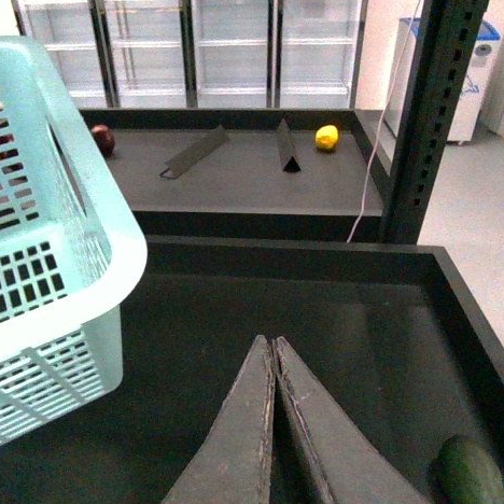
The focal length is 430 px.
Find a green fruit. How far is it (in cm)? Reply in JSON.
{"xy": [472, 473], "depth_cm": 43.3}
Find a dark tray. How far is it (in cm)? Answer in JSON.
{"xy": [493, 349], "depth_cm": 54.6}
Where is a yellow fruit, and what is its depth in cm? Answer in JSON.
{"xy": [326, 138], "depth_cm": 126.4}
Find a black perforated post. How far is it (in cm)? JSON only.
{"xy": [434, 112], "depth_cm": 63.0}
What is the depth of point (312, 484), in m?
0.067
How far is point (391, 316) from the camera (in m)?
0.700
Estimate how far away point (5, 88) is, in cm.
35.7
